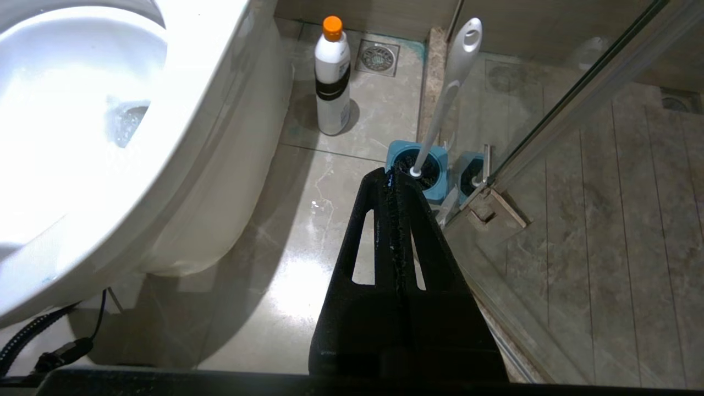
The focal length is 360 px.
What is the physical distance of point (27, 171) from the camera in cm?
44.1

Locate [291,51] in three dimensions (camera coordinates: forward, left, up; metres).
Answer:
(0.845, 0.150, 0.344)

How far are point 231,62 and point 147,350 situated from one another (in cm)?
52.2

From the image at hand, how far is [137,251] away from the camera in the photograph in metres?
0.35

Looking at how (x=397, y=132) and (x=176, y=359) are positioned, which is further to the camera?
(x=397, y=132)

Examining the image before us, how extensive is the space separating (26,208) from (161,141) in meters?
0.25

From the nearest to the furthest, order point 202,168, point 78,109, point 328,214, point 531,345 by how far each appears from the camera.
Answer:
point 202,168 < point 78,109 < point 531,345 < point 328,214

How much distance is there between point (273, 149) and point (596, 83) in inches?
24.26

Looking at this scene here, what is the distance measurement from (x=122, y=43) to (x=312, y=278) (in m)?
0.47

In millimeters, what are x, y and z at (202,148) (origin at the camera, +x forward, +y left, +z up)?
(368, 158, 50)

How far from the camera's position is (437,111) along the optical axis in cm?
42.8

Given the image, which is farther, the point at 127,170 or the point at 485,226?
the point at 485,226

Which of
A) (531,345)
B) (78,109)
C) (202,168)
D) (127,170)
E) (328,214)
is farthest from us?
(328,214)

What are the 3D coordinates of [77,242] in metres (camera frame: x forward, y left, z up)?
(0.278, 0.219, -0.037)

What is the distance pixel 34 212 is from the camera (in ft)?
1.38

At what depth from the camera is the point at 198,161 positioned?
14.66 inches

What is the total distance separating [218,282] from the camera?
0.65 meters

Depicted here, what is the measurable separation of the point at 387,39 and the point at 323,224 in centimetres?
49.6

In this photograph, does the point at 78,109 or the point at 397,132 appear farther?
the point at 397,132

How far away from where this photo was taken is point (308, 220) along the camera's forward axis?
704 millimetres

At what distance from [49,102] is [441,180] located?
564 mm

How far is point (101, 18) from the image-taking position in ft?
1.48

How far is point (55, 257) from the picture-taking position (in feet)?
0.90
